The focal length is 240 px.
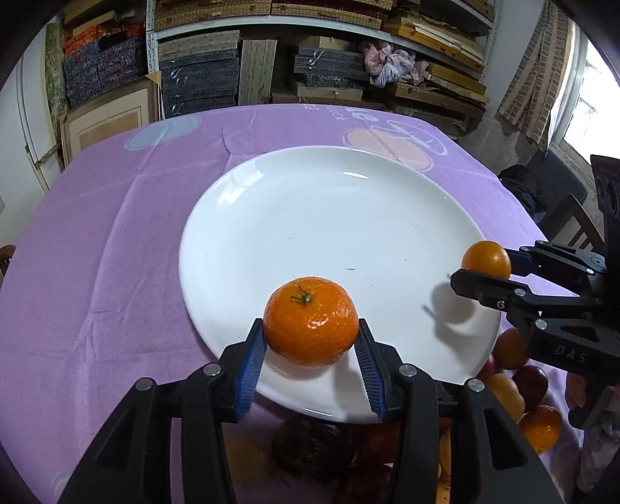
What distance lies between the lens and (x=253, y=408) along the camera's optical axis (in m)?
0.12

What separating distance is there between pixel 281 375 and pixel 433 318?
0.391ft

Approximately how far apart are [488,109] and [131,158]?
1875 mm

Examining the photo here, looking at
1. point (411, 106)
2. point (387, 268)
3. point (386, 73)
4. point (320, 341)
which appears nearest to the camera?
point (320, 341)

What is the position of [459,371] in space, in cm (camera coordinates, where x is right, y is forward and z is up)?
(9.1, 11.5, -6.6)

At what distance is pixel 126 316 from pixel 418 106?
4.883 feet

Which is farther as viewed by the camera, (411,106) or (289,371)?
(411,106)

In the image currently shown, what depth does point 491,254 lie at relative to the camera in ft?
0.41

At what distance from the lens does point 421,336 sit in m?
0.15

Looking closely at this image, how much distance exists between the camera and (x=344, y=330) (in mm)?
97

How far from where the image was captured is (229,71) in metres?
0.81

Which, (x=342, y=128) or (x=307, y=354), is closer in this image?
(x=307, y=354)

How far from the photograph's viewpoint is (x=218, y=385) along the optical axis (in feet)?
0.23

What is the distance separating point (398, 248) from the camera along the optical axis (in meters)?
0.20

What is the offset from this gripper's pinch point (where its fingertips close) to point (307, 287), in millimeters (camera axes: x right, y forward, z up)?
(-2, -26, 24)

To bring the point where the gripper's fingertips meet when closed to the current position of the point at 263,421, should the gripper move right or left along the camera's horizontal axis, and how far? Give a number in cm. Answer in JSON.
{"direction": "left", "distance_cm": 2.8}

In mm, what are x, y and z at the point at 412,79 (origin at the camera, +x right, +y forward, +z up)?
(522, 880, 957)

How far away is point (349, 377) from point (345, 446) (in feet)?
0.14

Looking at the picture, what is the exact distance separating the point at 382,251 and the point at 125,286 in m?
0.22

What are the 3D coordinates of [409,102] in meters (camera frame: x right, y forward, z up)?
(0.538, 1.011, 0.889)

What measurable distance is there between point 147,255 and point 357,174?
0.23 m

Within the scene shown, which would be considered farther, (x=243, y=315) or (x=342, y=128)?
(x=342, y=128)

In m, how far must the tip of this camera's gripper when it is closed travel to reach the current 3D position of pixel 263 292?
0.05

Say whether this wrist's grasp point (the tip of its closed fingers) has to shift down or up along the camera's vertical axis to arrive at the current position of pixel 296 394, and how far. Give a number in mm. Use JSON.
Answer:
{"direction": "down", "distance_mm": 27}

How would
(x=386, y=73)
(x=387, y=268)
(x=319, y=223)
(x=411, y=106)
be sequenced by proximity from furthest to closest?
(x=411, y=106)
(x=386, y=73)
(x=319, y=223)
(x=387, y=268)

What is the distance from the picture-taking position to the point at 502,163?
109.2 cm

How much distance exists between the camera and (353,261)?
0.19 metres
